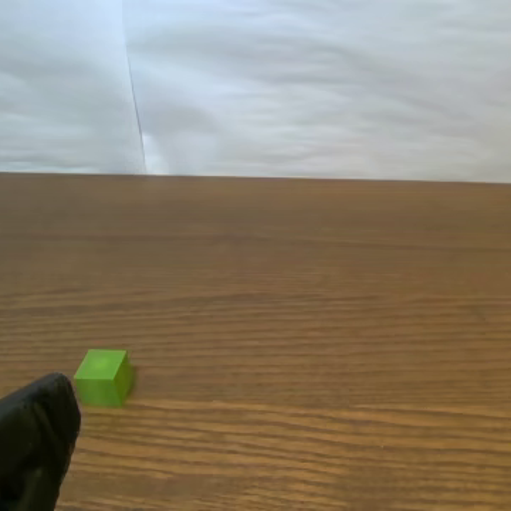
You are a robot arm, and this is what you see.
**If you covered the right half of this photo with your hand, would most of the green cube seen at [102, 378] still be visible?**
yes

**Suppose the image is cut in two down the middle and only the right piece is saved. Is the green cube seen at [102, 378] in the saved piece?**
no

